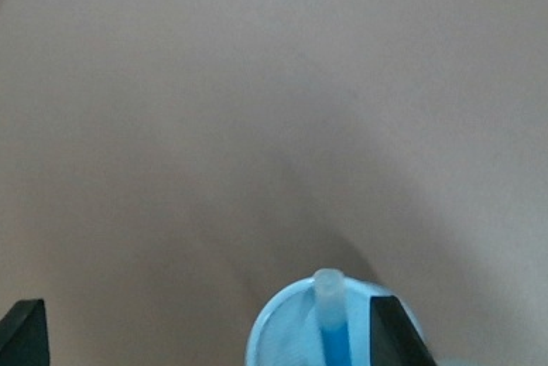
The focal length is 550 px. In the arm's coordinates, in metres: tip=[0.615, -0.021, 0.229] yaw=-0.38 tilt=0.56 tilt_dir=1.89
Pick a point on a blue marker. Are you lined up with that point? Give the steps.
Blue marker: at (334, 345)
Going straight down, the gripper lands at: (318, 293)
Offset right in the picture ≈ -0.002 m
Offset up in the picture ≈ -0.029 m
Picture right, in the arm's axes = (cos(yaw), sin(yaw)) = (cos(-0.38), sin(-0.38)) = (0.929, -0.371)
Picture up, in the arm's axes = (-sin(yaw), cos(yaw)) = (0.371, 0.929)
Move = offset right * picture right + offset up * picture up = -0.002 * (0.929, -0.371) + (-0.029) * (0.371, 0.929) = (-0.013, -0.026) m
New position = tip + move = (0.615, -0.021) + (-0.013, -0.026) = (0.602, -0.047) m
Distance to move = sqrt((-0.013)^2 + (-0.026)^2) = 0.029 m
Lined up (within 0.02 m)? 0.029 >= 0.02, so no
